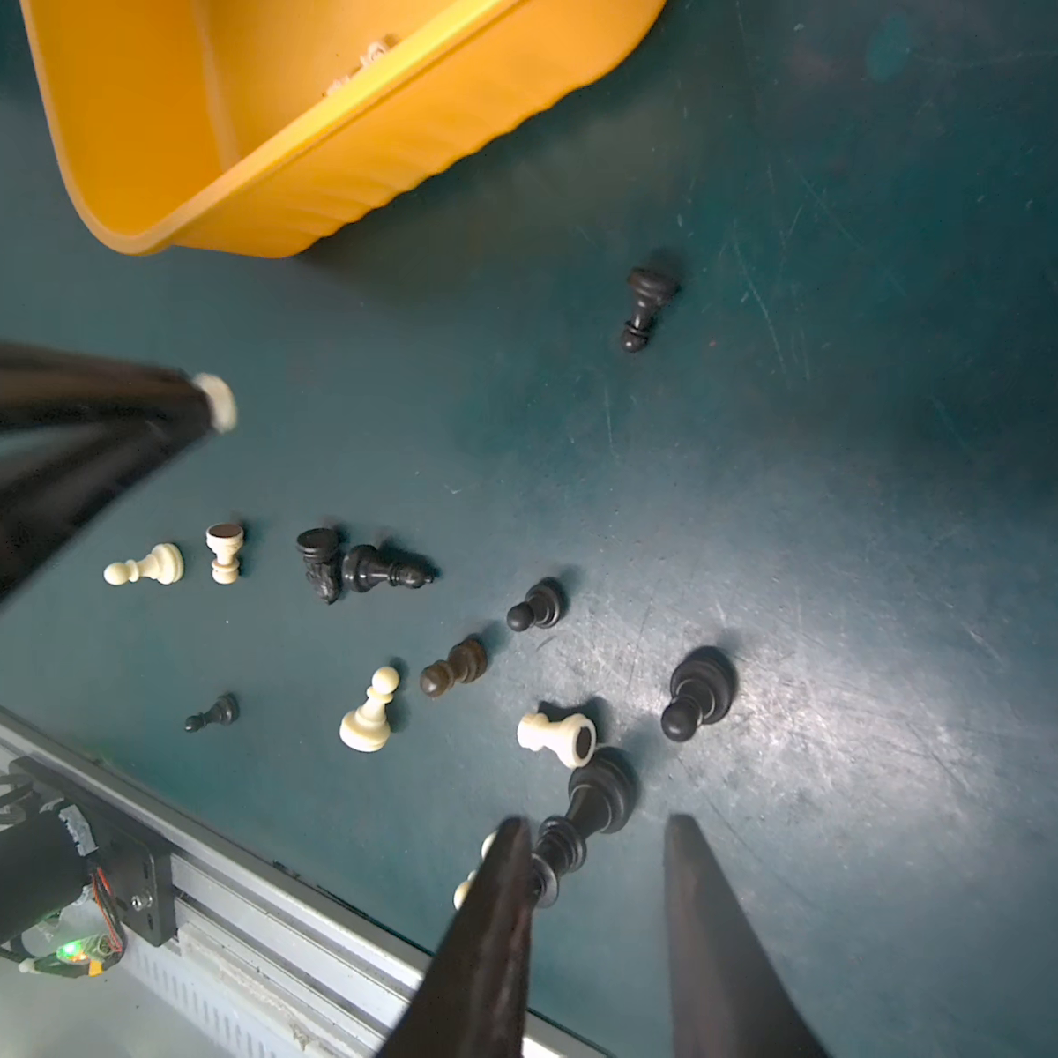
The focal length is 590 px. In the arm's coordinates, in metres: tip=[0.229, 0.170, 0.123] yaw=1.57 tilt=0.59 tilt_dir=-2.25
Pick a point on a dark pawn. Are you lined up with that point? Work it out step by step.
Dark pawn: at (705, 681)
Where the gripper would land: (745, 649)
Error right in the image ≈ -0.011 m
Error up in the image ≈ -0.009 m
Image right, in the arm's axes = (cos(yaw), sin(yaw)) = (cos(1.57), sin(1.57)) = (0.001, 1.000)
Image up, in the arm's axes = (-sin(yaw), cos(yaw)) = (-1.000, 0.001)
Move = error right × image right + error up × image up = -0.011 × (0.001, 1.000) + (-0.009) × (-1.000, 0.001) = (0.009, -0.011) m
Target = tip + move = (0.229, 0.170) + (0.009, -0.011) = (0.238, 0.159) m
Distance to move = √(0.009² + (-0.011)²) = 0.014 m
Lined up (within 0.02 m)? 0.014 < 0.02, so yes
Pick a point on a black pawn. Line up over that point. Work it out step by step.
Black pawn: at (541, 611)
Where the gripper would land: (745, 649)
Error right in the image ≈ -0.073 m
Error up in the image ≈ 0.005 m
Image right, in the arm's axes = (cos(yaw), sin(yaw)) = (cos(1.57), sin(1.57)) = (0.001, 1.000)
Image up, in the arm's axes = (-sin(yaw), cos(yaw)) = (-1.000, 0.001)
Move = error right × image right + error up × image up = -0.073 × (0.001, 1.000) + 0.005 × (-1.000, 0.001) = (-0.005, -0.073) m
Target = tip + move = (0.229, 0.170) + (-0.005, -0.073) = (0.224, 0.097) m
Distance to move = √((-0.005)² + (-0.073)²) = 0.073 m
Lined up already (within 0.02 m)? 0.073 ≥ 0.02, so no
